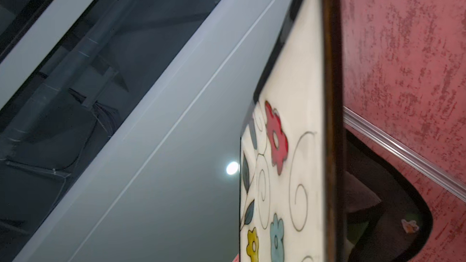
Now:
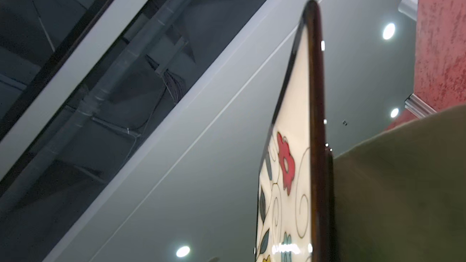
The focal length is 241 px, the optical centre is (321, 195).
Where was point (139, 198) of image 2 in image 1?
[75, 243]
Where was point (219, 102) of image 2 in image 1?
[159, 130]
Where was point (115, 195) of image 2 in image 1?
[44, 245]
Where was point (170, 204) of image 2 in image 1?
[114, 245]
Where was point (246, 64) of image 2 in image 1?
[185, 90]
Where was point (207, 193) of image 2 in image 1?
[157, 226]
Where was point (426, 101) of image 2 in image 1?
[355, 111]
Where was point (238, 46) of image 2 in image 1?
[175, 72]
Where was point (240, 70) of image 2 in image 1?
[180, 96]
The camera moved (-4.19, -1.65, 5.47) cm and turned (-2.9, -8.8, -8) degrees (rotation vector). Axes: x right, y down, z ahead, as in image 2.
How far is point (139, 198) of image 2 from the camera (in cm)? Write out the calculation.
Same point in image 1: (75, 243)
Lens distortion: small
With the camera's turn undone = (75, 243) rotated by (2.9, 8.8, 8) degrees = (139, 198)
Disparity in x = 139 - 139 = 0 px, too small to triangulate
Estimated depth ≈ 173.3 cm
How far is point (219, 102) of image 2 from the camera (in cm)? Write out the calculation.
Same point in image 1: (159, 130)
Lens distortion: small, but non-square pixels can throw off triangulation
Estimated depth ≈ 163.8 cm
